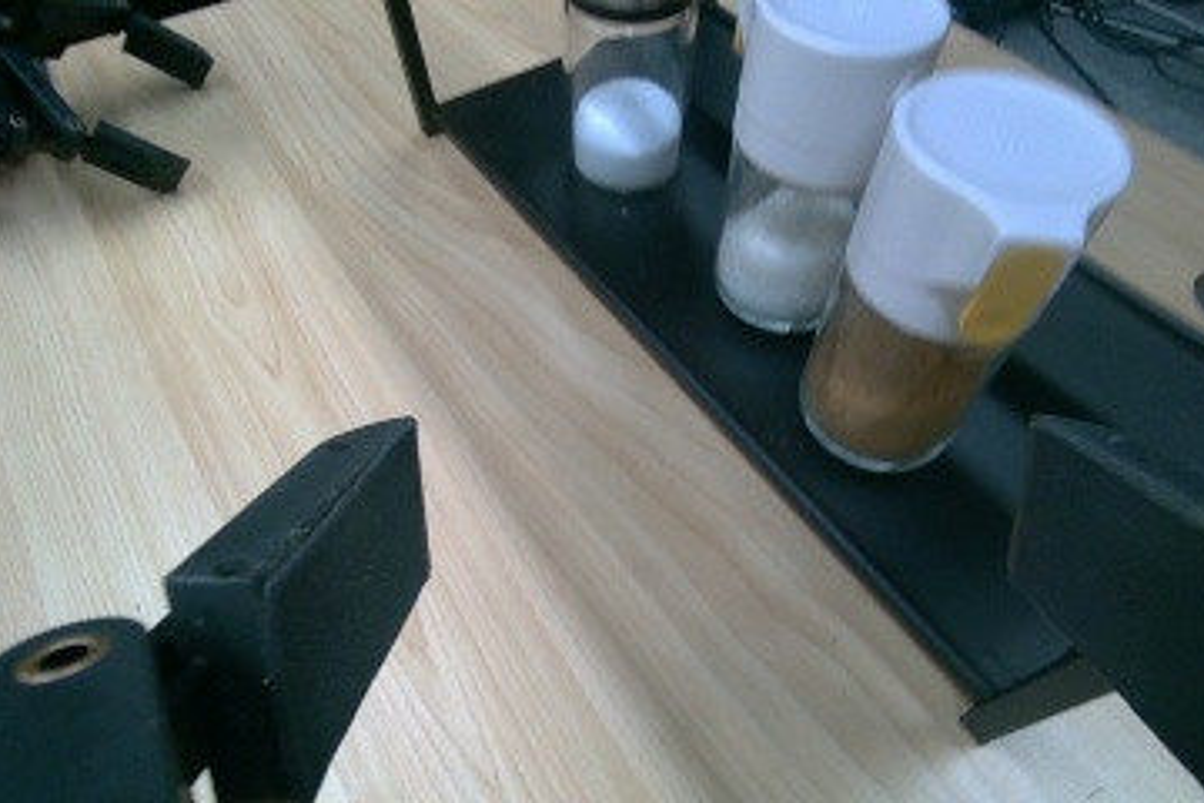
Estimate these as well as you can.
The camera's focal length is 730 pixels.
Can I get the width of the white-lidded jar at pixel (1001, 175)? Use a full sentence. Answer: The breadth of the white-lidded jar at pixel (1001, 175) is about 5.5 centimetres.
how far away is the white-lidded jar at pixel (1001, 175) from the camera in this shot
Use a full sentence. Answer: The range from the camera to the white-lidded jar at pixel (1001, 175) is 17.4 centimetres.
What's the overall length of the white-lidded jar at pixel (1001, 175)? Use a full sentence. Answer: In the real world, the longest dimension of the white-lidded jar at pixel (1001, 175) is about 13.2 centimetres.
